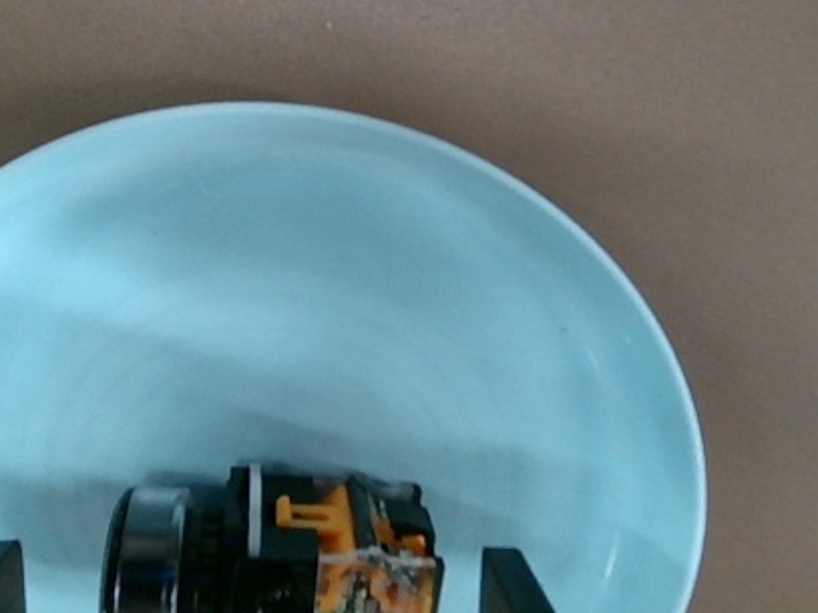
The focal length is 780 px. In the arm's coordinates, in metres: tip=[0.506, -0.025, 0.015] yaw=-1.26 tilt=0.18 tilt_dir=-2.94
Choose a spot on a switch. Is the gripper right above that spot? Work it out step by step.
Switch: pixel (276, 591)
Spot straight below the gripper: (259, 565)
Error right in the picture ~ 0.005 m
Error up in the picture ~ 0.004 m
Picture right, in the arm's axes = (cos(yaw), sin(yaw)) = (cos(-1.26), sin(-1.26)) = (0.306, -0.952)
Picture up, in the arm's axes = (-sin(yaw), cos(yaw)) = (0.952, 0.306)
Move = error right * picture right + error up * picture up = 0.005 * (0.306, -0.952) + 0.004 * (0.952, 0.306) = (0.005, -0.004) m
New position = tip + move = (0.506, -0.025) + (0.005, -0.004) = (0.511, -0.029) m
Distance to move = sqrt(0.005**2 + (-0.004)**2) = 0.006 m
Lined up (within 0.02 m)? 0.006 < 0.02, so yes
